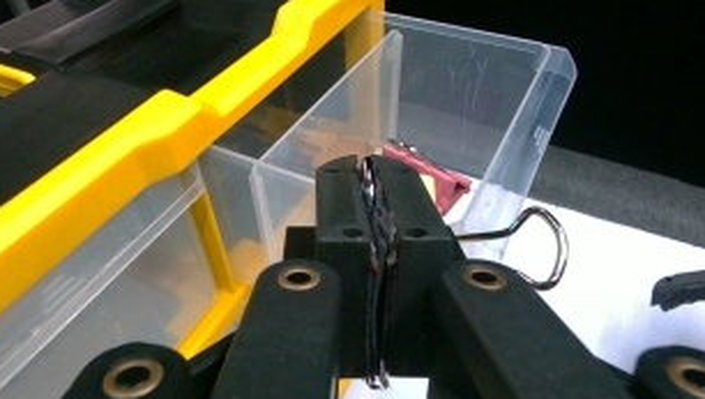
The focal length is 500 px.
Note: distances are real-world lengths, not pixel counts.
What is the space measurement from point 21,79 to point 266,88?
3.43 inches

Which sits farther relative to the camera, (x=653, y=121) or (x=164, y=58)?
(x=653, y=121)

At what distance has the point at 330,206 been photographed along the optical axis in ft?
0.309

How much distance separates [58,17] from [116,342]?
0.512ft

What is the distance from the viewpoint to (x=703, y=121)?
1199 mm

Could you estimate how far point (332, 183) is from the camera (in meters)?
0.107

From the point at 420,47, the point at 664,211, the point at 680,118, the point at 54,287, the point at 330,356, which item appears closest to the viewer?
the point at 330,356

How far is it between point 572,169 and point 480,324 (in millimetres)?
1491

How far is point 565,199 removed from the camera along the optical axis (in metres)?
1.392

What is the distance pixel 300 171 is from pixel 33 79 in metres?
0.100

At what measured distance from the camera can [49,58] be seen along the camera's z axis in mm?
172

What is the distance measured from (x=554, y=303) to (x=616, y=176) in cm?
108.6

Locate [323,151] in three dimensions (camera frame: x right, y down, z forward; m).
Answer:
(-0.012, -0.020, 0.202)

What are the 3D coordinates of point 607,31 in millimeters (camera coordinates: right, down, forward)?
(566, -377, 1144)

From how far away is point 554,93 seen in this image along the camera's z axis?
194mm

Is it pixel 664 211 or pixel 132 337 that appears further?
pixel 664 211

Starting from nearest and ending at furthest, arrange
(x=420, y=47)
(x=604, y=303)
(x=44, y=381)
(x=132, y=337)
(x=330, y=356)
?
(x=330, y=356) < (x=44, y=381) < (x=132, y=337) < (x=420, y=47) < (x=604, y=303)

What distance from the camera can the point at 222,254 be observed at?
20.0 cm

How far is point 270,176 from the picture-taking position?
15.8 centimetres

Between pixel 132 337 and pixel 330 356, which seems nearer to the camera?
pixel 330 356

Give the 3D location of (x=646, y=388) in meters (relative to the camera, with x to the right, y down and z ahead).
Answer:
(0.033, 0.022, 0.060)

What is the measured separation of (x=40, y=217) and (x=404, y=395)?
0.347 meters

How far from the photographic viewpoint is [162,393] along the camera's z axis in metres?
0.055
